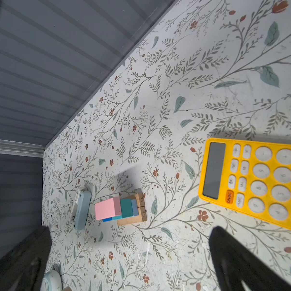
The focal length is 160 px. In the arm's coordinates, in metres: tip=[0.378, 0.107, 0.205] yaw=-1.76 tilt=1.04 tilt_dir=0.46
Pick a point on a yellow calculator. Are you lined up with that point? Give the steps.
Yellow calculator: pixel (278, 191)
Going straight down, the gripper lands at: (228, 211)
Gap right in the picture ≈ 0.059 m
Gap up in the picture ≈ 0.023 m
Picture right, in the arm's axes = (cos(yaw), sin(yaw)) = (cos(-1.76), sin(-1.76)) = (-0.188, -0.982)
Picture up, in the arm's axes = (-sin(yaw), cos(yaw)) = (0.982, -0.188)
Move = gap right · picture right + gap up · picture up = 0.059 · (-0.188, -0.982) + 0.023 · (0.982, -0.188) = (0.011, -0.062) m
New position = tip + move = (0.378, 0.107) + (0.011, -0.062) = (0.389, 0.045) m
Distance to move = √(0.011² + (-0.062)²) = 0.063 m
Lined up (within 0.02 m)? 0.063 ≥ 0.02, so no
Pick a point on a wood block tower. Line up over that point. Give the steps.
Wood block tower: pixel (120, 209)
Going straight down, the gripper lands at: (228, 211)
Gap right in the picture ≈ -0.156 m
Gap up in the picture ≈ -0.002 m
Picture right, in the arm's axes = (cos(yaw), sin(yaw)) = (cos(-1.76), sin(-1.76)) = (-0.188, -0.982)
Picture up, in the arm's axes = (-sin(yaw), cos(yaw)) = (0.982, -0.188)
Move = gap right · picture right + gap up · picture up = -0.156 · (-0.188, -0.982) + (-0.002) · (0.982, -0.188) = (0.027, 0.154) m
New position = tip + move = (0.378, 0.107) + (0.027, 0.154) = (0.405, 0.261) m
Distance to move = √(0.027² + 0.154²) = 0.156 m
Lined up already (within 0.02 m)? 0.156 ≥ 0.02, so no
